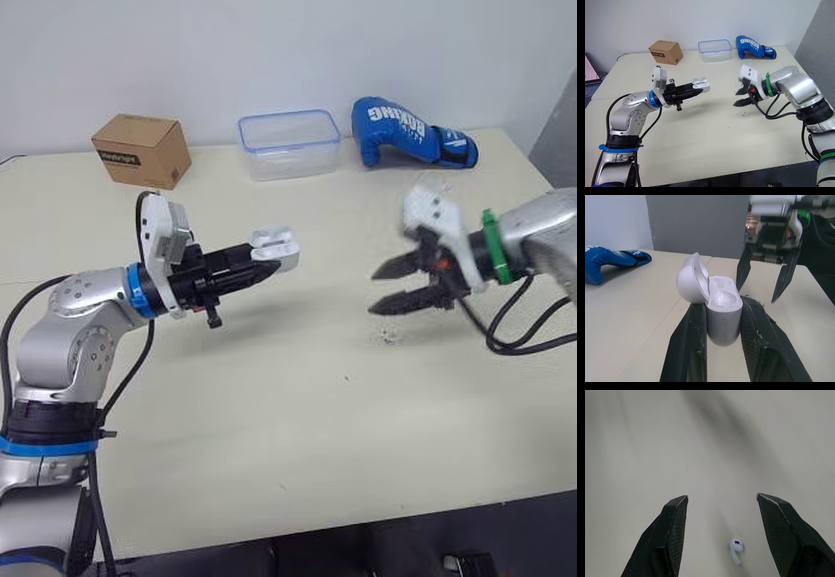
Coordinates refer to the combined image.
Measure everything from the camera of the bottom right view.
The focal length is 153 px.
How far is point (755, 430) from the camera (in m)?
0.248
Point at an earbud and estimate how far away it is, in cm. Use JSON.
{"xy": [735, 549], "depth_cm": 17.4}
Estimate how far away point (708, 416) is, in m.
0.262
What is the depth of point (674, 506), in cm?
7.6
